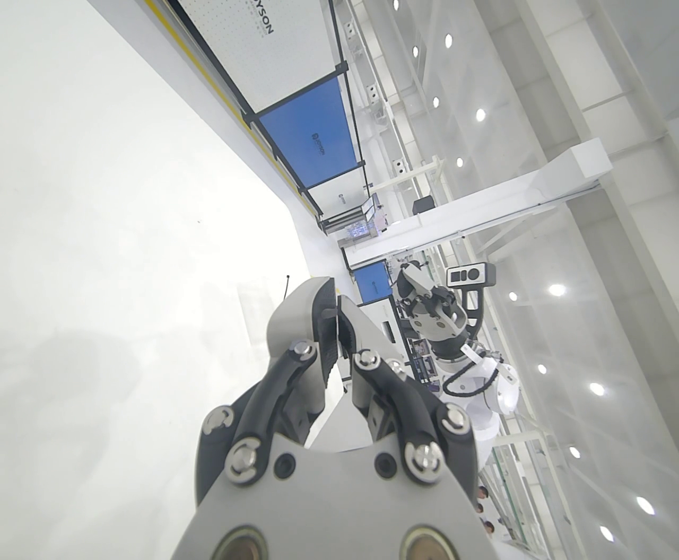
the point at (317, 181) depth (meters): 2.64
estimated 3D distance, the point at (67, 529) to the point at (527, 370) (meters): 5.35
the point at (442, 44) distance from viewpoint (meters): 3.73
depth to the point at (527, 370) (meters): 3.97
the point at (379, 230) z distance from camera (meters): 3.49
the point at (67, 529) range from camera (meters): 0.13
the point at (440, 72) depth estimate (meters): 3.90
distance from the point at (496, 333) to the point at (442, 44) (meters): 4.91
